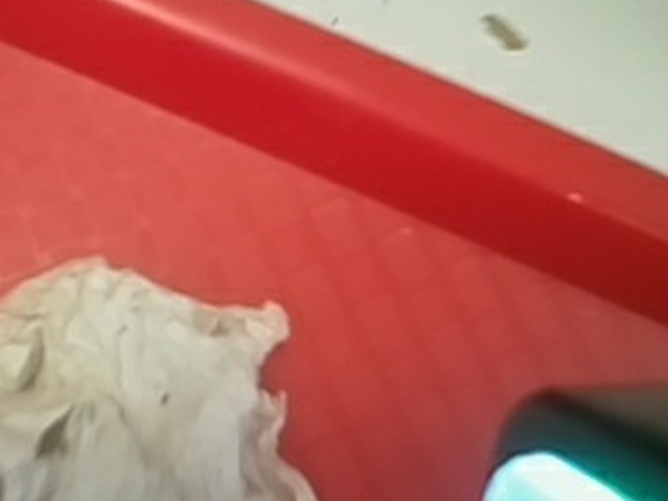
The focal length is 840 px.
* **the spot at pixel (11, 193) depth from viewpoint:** 12.7 centimetres.
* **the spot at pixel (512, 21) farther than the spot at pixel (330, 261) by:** 2.5 centimetres.
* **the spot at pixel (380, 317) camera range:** 13.9 centimetres.
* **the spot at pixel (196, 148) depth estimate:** 13.7 centimetres.
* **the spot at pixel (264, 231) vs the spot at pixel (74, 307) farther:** The spot at pixel (264, 231).
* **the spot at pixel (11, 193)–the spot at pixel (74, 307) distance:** 3.5 centimetres.
